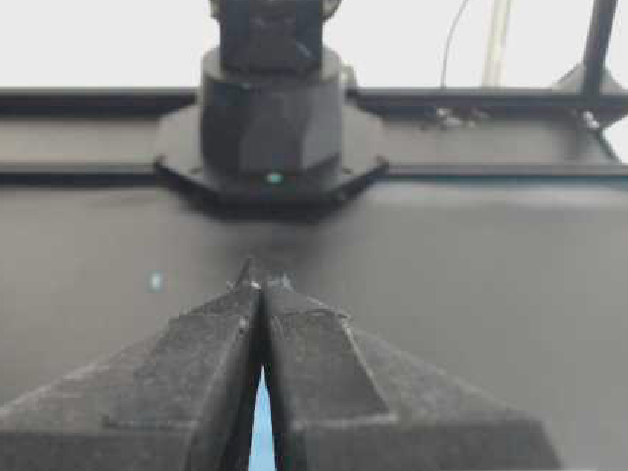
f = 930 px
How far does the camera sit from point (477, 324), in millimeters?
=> 642 millimetres.
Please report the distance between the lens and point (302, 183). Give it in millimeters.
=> 792 millimetres.
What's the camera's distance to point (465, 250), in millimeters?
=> 732 millimetres.
